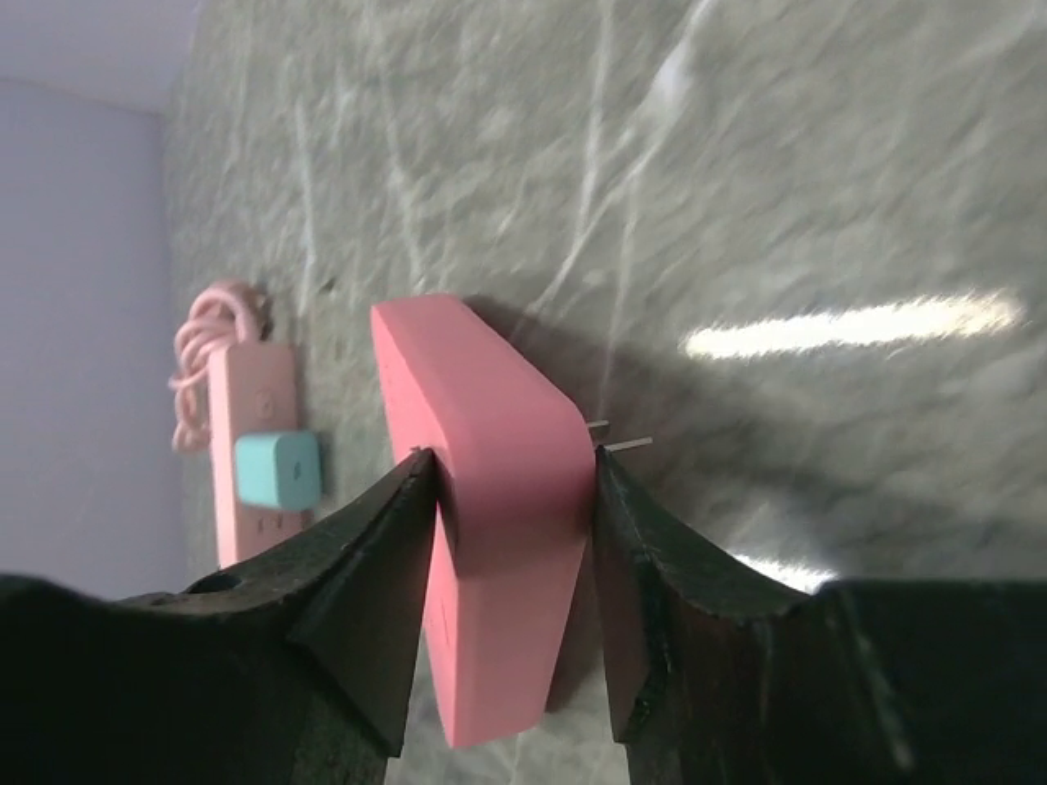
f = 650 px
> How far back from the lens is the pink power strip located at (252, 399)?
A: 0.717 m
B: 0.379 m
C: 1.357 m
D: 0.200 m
B
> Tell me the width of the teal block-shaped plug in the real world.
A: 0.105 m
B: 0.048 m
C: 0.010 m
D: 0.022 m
B
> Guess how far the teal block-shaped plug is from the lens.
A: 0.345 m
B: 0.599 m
A
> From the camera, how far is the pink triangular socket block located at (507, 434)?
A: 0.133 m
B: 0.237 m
A
